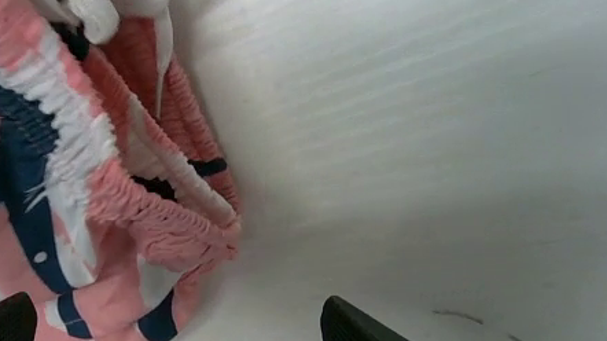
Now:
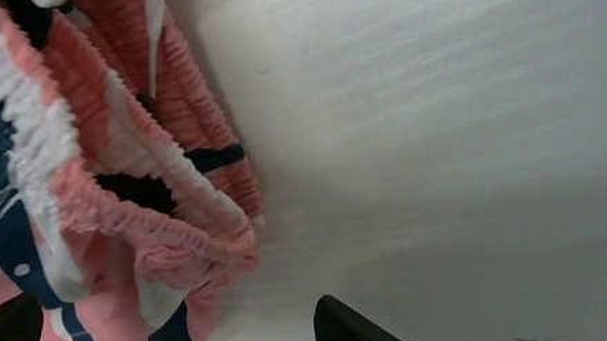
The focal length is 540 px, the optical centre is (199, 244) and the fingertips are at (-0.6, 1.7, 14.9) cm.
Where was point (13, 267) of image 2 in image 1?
[34, 254]
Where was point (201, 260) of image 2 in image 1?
[200, 244]
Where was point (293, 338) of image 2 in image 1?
[259, 321]
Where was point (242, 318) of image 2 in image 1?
[215, 306]
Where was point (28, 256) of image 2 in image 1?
[46, 245]
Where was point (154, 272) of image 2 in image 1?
[157, 257]
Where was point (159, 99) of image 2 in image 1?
[162, 119]
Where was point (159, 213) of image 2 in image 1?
[175, 203]
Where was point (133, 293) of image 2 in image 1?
[134, 278]
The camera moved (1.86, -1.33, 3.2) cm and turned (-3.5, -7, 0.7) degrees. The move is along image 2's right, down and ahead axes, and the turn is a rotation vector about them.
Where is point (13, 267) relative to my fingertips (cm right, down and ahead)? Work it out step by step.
Same point in image 1: (34, 254)
Lens distortion: small
Corrected for the turn = (34, 254) rotated by (3.5, 7, -0.7) degrees = (104, 223)
Parallax in x = 104 - 13 = 91 px
Pixels from centre = 104 - 199 = -95 px
Depth = (focal length · move right - pixels from centre · move ahead) / parallax = (540 · 1.86 - (-95) · 3.2) / 91 = (1004.4 - (-304)) / 91 = 1308.4 / 91 = 14.4 cm
Right of the camera = (x - centre x) · depth / focal length = (13 - 199) · 14.4 / 540 = -5.0 cm
Down from the camera = (y - centre y) · depth / focal length = (267 - 244) · 14.4 / 540 = 0.6 cm
From the fingertips = (right, down, depth) - fingertips = (-5.0, 0.6, 14.4) - (-0.6, 1.7, 14.9) = (-4.4, -1.1, -0.5) cm
If I closed now, would that point be between the fingertips? maybe
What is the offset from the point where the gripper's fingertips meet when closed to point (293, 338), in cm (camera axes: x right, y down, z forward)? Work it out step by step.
Same point in image 1: (259, 321)
Lens distortion: small
Corrected for the turn = (259, 321) rotated by (3.5, 7, -0.7) degrees = (327, 288)
Parallax in y = 288 - 338 = -50 px
Pixels from centre = 288 - 244 = 44 px
Depth = (focal length · move down - pixels from centre · move ahead) / parallax = (540 · (-1.33) - 44 · 3.2) / (-50) = (-718.2 - 140.8) / (-50) = -859 / (-50) = 17.2 cm
Right of the camera = (x - centre x) · depth / focal length = (293 - 199) · 17.2 / 540 = 3.0 cm
Down from the camera = (y - centre y) · depth / focal length = (338 - 244) · 17.2 / 540 = 3.0 cm
From the fingertips = (right, down, depth) - fingertips = (3.0, 3.0, 17.2) - (-0.6, 1.7, 14.9) = (3.6, 1.3, 2.3) cm
If I closed now, would that point be between the fingertips? no
